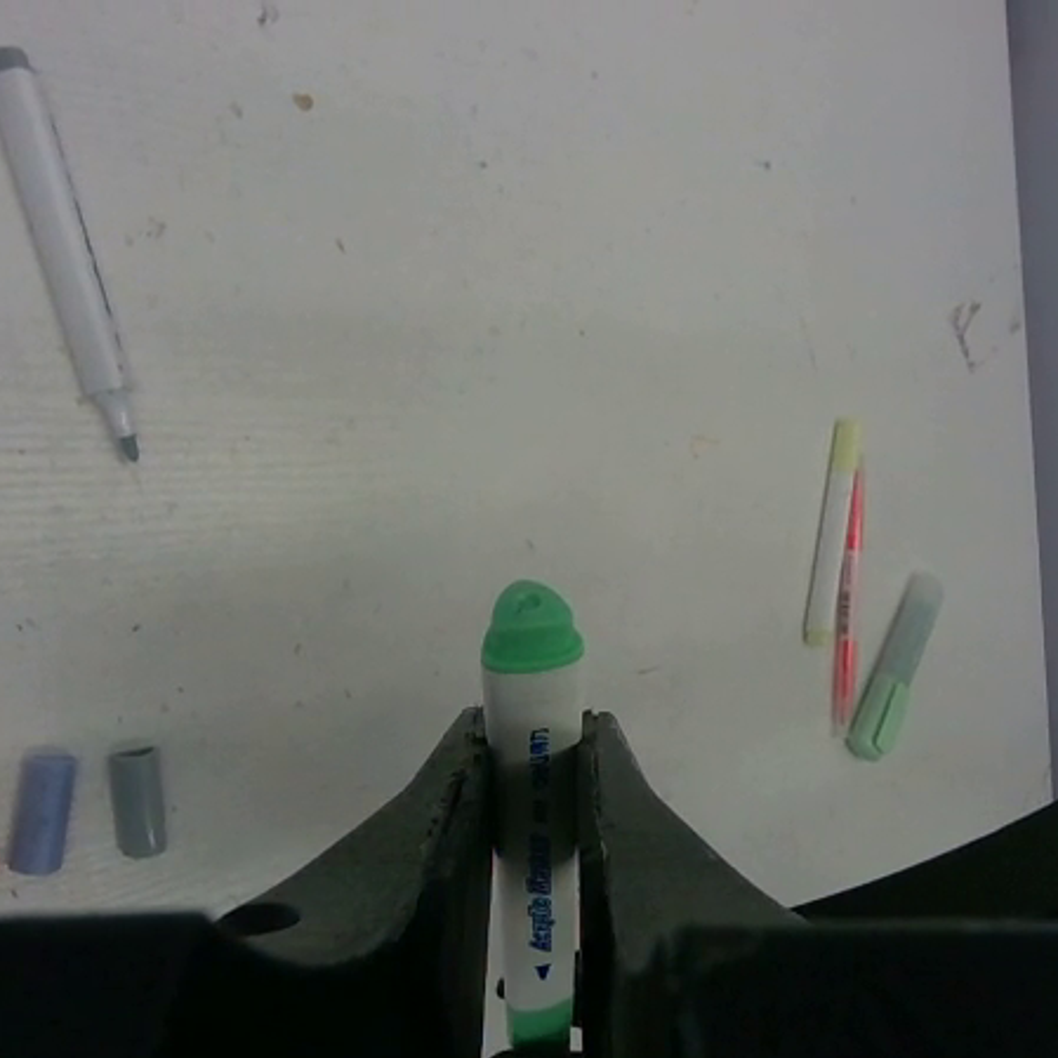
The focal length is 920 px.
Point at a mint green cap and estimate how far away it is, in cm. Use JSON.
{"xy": [533, 637], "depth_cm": 12.0}
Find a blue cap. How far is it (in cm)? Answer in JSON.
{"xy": [48, 778], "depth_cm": 24.8}
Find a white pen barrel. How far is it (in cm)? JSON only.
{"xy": [31, 142], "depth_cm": 24.6}
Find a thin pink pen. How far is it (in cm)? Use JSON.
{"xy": [849, 653], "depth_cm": 50.0}
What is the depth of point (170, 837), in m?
0.28
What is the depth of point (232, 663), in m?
0.29
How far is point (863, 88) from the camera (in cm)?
52.2
